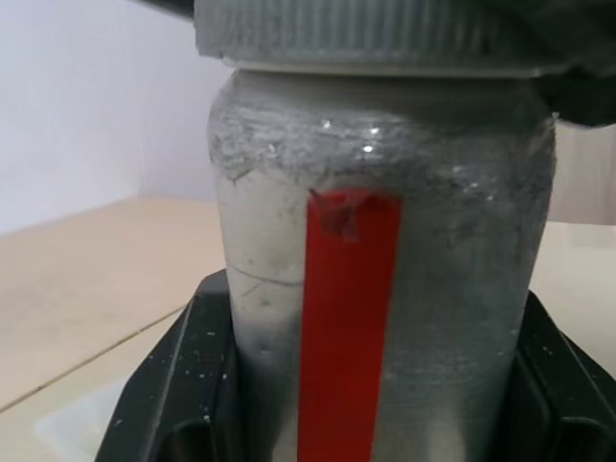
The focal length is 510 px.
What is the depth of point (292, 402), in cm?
6.5
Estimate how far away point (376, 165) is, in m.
0.054
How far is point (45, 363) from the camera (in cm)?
35.2
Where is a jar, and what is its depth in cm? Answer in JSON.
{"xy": [383, 194], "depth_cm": 5.4}
